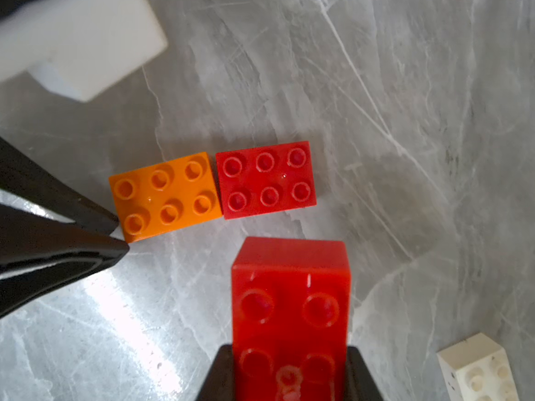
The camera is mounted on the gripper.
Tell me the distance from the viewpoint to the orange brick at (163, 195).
15.2 cm
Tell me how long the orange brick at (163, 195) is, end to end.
4.7 cm
